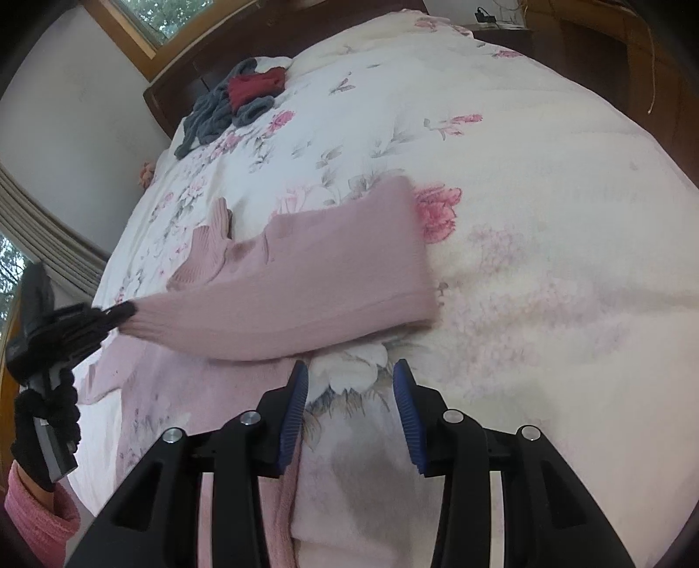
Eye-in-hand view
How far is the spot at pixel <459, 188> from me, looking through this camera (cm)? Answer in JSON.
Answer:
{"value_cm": 21.7}
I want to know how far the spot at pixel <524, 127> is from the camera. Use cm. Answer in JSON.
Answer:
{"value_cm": 22.0}
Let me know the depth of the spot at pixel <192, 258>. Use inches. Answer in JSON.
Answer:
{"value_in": 17.6}
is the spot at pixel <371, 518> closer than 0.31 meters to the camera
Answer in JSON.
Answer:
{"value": true}
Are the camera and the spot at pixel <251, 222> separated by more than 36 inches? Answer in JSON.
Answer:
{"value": false}
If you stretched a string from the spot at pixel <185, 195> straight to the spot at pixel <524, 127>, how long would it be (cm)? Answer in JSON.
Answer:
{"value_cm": 84.0}
